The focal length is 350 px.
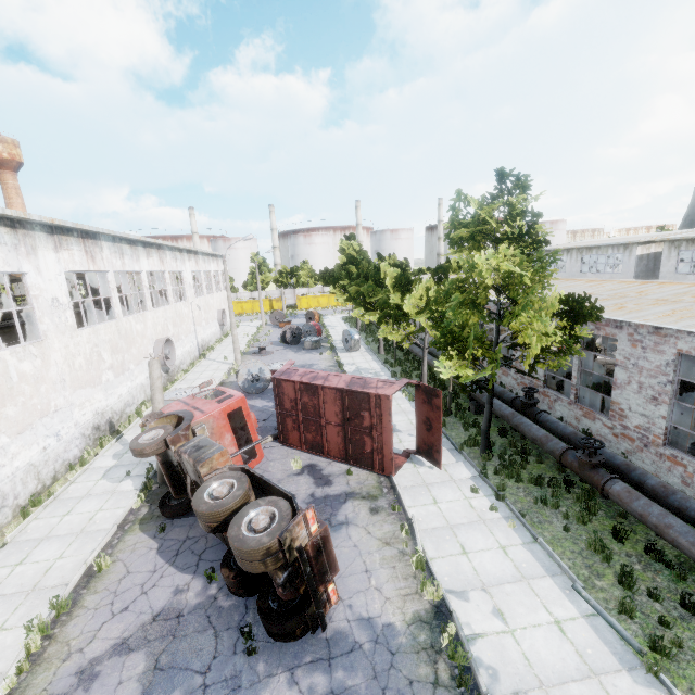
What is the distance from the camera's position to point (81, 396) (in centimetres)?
1548

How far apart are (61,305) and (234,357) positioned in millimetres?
17236

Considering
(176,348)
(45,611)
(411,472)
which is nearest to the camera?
(45,611)

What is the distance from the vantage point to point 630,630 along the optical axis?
22.8 ft

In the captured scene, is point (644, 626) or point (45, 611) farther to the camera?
point (45, 611)

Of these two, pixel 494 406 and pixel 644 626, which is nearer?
pixel 644 626

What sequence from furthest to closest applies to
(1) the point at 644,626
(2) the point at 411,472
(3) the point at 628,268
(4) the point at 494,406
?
1. (3) the point at 628,268
2. (4) the point at 494,406
3. (2) the point at 411,472
4. (1) the point at 644,626

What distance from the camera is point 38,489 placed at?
497 inches

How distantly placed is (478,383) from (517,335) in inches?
276

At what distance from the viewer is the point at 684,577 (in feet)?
25.8

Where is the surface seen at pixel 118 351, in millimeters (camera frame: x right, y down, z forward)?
(-12385, 206, 18828)

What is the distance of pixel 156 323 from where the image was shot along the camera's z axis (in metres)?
24.0

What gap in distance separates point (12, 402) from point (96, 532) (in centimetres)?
547

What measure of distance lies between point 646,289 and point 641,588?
520 inches

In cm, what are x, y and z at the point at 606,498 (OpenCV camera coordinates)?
(720, 421, 966)

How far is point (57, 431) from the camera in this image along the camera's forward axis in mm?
13789

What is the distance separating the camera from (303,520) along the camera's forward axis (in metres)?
6.80

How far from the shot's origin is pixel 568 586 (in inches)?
312

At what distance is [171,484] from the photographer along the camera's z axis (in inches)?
442

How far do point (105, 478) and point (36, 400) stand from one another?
12.7 ft

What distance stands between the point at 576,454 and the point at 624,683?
5.46m

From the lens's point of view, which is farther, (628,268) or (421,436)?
(628,268)

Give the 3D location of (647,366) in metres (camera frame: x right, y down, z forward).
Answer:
(9.94, 0.63, 11.50)
